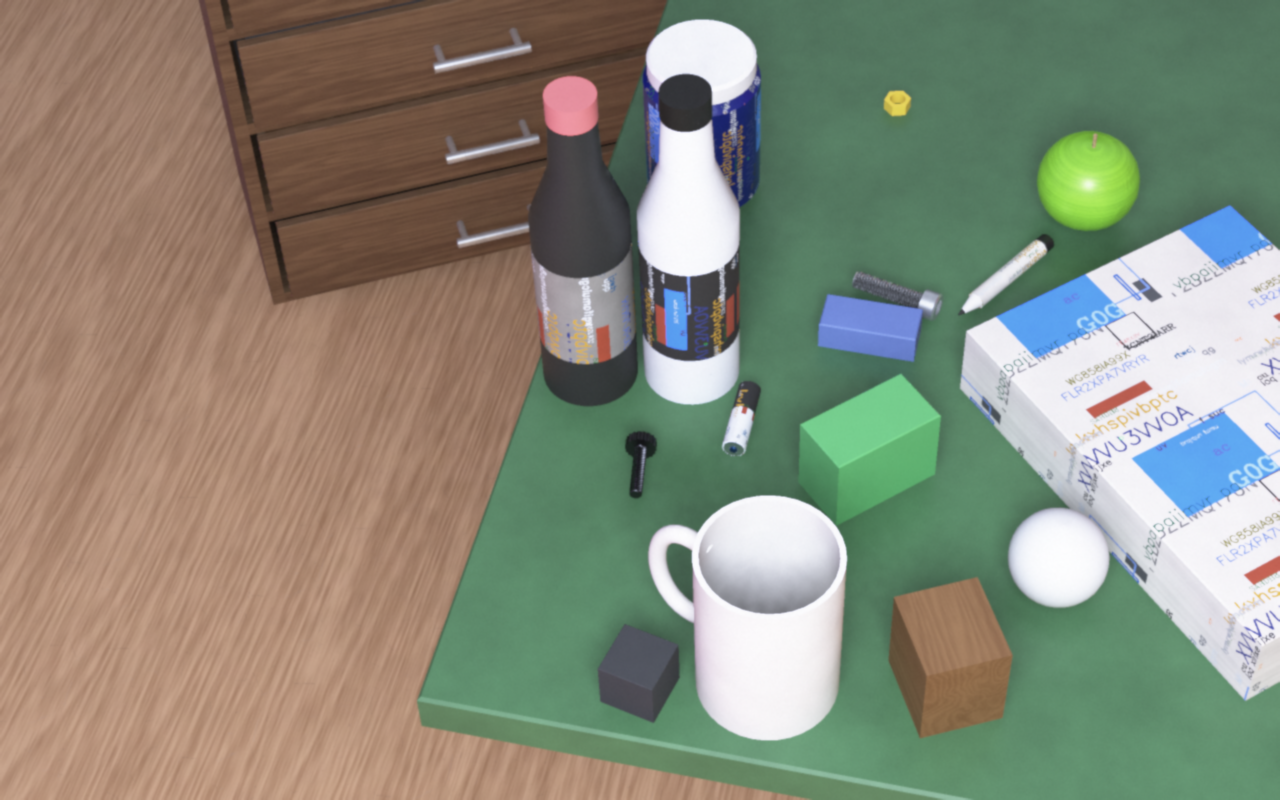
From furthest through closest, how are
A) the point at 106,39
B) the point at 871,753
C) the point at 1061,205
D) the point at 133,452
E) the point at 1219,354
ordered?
1. the point at 106,39
2. the point at 133,452
3. the point at 1061,205
4. the point at 1219,354
5. the point at 871,753

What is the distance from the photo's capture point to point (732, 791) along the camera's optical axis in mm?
2124

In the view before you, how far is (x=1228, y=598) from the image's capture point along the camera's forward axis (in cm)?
124.1

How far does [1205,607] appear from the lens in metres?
1.26

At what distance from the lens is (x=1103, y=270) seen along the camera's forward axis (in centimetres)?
140.5

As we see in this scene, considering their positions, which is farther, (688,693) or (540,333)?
(540,333)

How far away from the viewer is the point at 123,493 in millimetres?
2383

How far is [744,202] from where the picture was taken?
1521 millimetres

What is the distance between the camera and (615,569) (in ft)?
4.38

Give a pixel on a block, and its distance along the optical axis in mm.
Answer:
(949,657), 1213 mm

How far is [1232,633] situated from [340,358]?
1425 mm

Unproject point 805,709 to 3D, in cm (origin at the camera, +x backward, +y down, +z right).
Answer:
(-124.1, 16.9, 9.0)

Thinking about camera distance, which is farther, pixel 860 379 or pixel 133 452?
pixel 133 452

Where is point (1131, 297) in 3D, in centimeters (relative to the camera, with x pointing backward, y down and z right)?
(-138.9, -6.3, 30.0)

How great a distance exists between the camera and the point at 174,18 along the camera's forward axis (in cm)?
288.9

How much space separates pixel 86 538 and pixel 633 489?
1.14 metres

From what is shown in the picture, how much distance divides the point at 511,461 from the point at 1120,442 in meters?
0.36

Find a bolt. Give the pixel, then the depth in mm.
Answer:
(900, 294), 1453 mm

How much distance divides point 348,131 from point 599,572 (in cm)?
115.4
